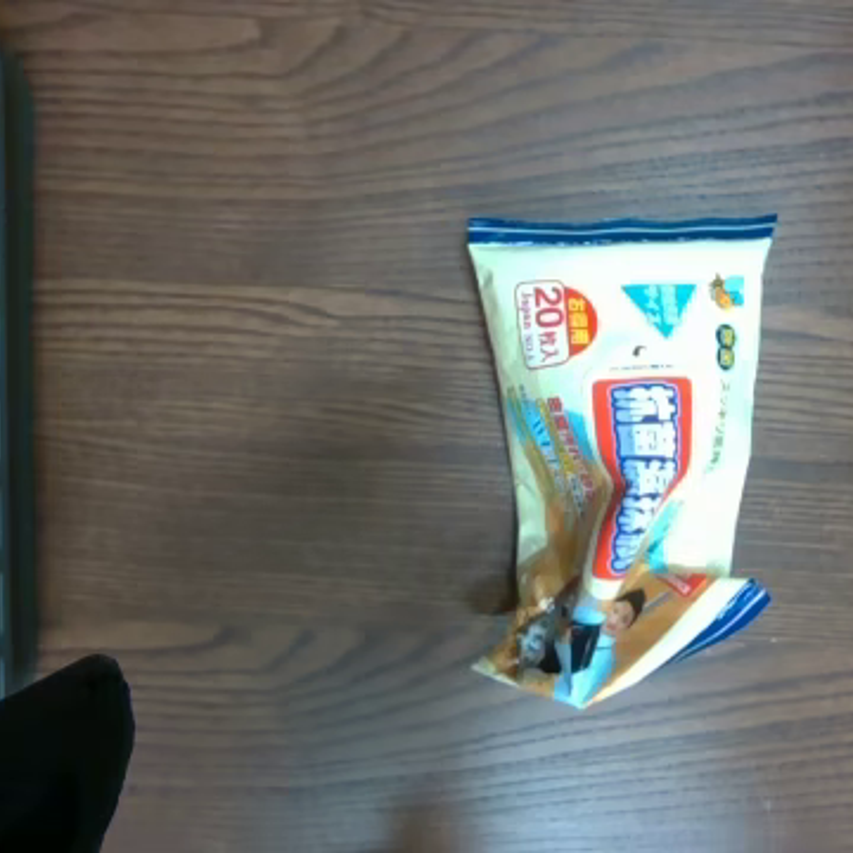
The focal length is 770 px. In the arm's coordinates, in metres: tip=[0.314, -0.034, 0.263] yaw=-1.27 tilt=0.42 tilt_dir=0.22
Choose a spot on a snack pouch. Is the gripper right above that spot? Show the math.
Snack pouch: at (619, 297)
Spot straight below the gripper: (495, 478)
Error right in the picture ≈ 0.051 m
Error up in the picture ≈ 0.081 m
Picture right, in the arm's axes = (cos(yaw), sin(yaw)) = (cos(-1.27), sin(-1.27)) = (0.296, -0.955)
Picture up, in the arm's axes = (-sin(yaw), cos(yaw)) = (0.955, 0.296)
Move = error right · picture right + error up · picture up = 0.051 · (0.296, -0.955) + 0.081 · (0.955, 0.296) = (0.092, -0.025) m
Target = tip + move = (0.314, -0.034) + (0.092, -0.025) = (0.406, -0.059) m
Distance to move = √(0.092² + (-0.025)²) = 0.095 m
Lined up (within 0.02 m)? 0.095 ≥ 0.02, so no
